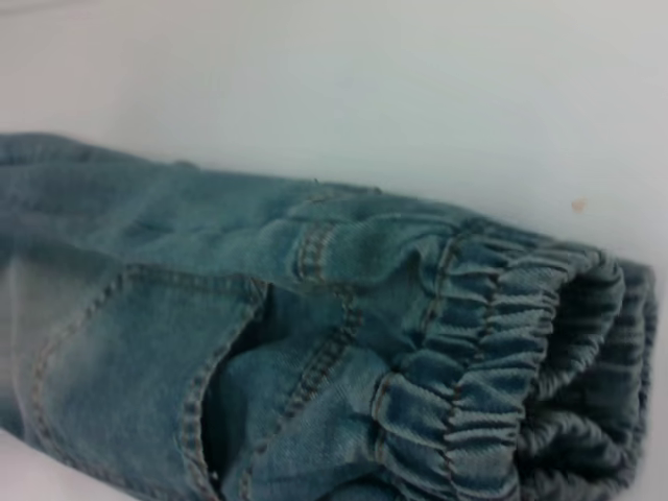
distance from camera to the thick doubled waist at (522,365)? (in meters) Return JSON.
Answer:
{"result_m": 0.172}
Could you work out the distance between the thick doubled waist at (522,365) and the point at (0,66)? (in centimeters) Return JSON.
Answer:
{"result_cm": 54.8}
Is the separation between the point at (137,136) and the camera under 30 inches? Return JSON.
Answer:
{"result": true}
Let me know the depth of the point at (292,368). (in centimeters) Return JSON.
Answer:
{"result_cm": 22.9}
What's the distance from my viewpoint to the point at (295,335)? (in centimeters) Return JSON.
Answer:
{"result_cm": 23.9}
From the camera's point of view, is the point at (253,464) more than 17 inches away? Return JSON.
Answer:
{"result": false}
